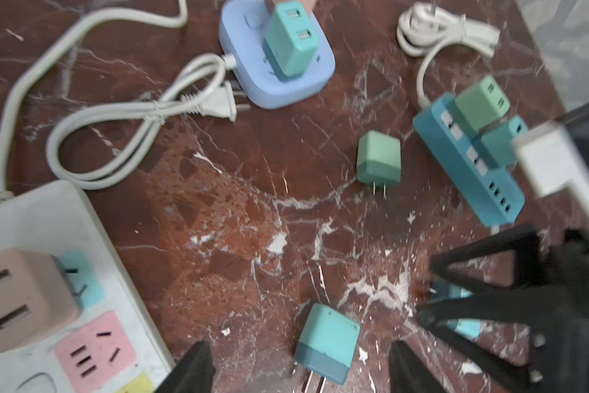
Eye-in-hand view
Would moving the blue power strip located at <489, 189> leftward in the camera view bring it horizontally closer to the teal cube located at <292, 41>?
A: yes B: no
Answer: A
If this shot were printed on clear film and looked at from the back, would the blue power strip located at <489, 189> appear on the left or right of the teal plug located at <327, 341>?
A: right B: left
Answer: B
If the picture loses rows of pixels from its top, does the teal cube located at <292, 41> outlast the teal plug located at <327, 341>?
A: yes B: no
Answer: B
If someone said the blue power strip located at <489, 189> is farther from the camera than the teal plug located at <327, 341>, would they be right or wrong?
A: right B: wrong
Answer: A
